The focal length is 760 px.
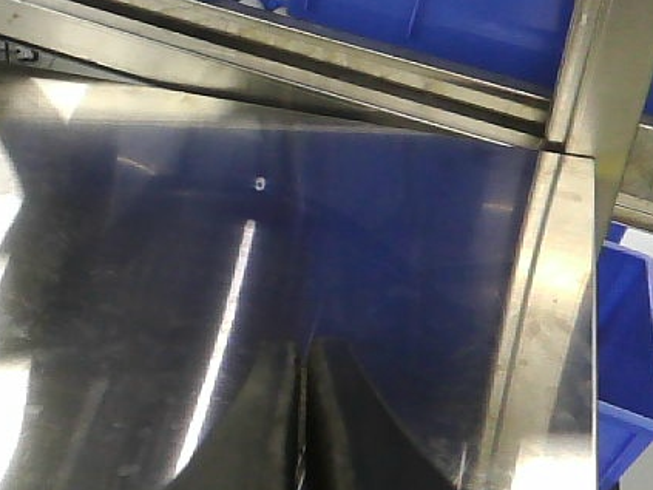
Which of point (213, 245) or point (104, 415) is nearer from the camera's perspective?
point (104, 415)

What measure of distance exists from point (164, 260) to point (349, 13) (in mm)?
339

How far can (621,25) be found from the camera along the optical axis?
0.56 m

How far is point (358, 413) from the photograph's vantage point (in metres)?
0.09

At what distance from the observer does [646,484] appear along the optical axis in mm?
1378

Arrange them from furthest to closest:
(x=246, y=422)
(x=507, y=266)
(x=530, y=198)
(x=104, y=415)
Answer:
1. (x=530, y=198)
2. (x=507, y=266)
3. (x=104, y=415)
4. (x=246, y=422)

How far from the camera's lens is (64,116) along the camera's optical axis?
2.108ft

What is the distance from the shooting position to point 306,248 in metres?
0.52

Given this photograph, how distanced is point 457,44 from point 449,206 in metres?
0.21

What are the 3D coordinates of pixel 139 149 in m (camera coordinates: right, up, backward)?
(-0.150, 0.077, -0.606)

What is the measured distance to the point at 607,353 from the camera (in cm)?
119.7

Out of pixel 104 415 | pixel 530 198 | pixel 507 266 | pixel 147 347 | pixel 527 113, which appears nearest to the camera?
pixel 104 415

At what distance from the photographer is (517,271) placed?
508 mm

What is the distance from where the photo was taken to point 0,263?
0.48m

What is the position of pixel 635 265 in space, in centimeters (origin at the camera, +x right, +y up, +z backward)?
(47.9, -3.0, -121.4)

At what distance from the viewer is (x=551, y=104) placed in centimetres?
62.4

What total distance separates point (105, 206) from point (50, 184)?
0.05m

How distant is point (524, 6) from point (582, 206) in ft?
0.66

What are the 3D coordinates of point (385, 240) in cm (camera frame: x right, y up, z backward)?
(4.0, 0.3, -52.9)

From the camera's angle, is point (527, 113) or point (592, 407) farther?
point (527, 113)

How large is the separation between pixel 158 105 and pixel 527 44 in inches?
13.11

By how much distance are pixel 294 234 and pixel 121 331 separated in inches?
5.53
